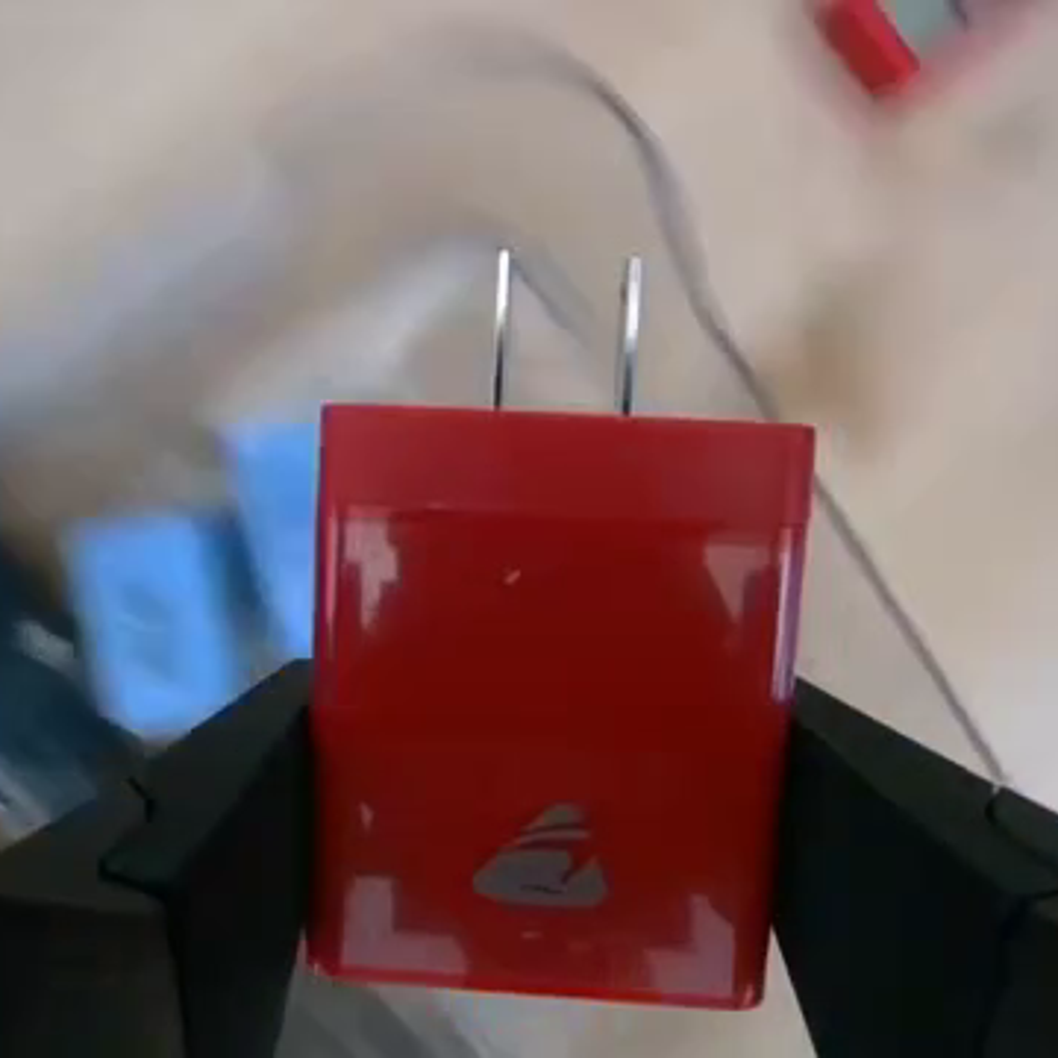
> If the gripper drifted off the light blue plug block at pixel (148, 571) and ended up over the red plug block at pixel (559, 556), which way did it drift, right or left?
Right
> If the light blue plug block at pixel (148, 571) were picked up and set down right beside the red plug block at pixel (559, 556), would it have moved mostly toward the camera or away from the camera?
Toward the camera
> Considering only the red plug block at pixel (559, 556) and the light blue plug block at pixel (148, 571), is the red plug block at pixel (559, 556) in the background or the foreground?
The foreground
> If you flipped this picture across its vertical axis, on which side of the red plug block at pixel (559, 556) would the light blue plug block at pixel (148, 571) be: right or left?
Right
